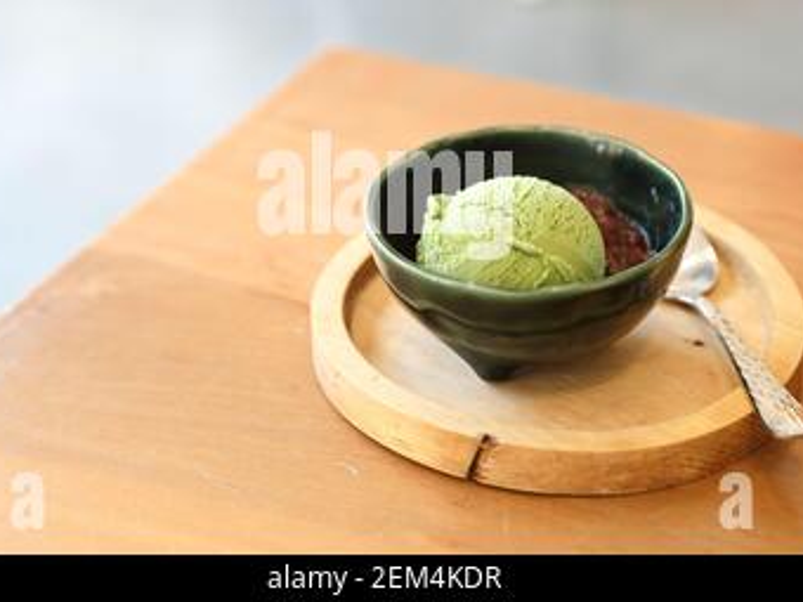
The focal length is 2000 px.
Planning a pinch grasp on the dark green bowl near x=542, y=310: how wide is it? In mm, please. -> Just about 111 mm.
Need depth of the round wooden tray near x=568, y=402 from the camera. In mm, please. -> That's 726 mm.
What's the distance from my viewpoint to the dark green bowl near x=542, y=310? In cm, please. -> I'd say 69 cm.
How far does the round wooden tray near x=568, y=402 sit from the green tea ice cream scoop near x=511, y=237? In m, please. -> Best guess: 0.07 m.
